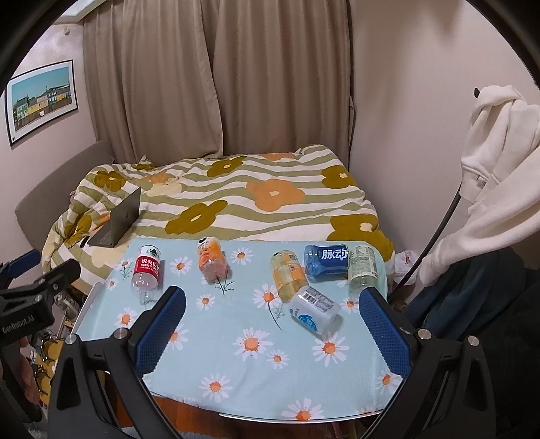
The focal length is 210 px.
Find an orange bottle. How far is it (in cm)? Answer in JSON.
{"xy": [212, 258], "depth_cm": 40.6}
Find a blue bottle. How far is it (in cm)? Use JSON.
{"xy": [326, 262], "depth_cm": 39.4}
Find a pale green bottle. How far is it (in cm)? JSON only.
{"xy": [363, 267], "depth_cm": 36.5}
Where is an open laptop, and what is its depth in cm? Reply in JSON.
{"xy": [118, 220], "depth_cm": 78.5}
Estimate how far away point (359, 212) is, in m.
0.77
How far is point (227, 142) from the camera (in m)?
1.47
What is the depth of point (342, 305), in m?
0.37
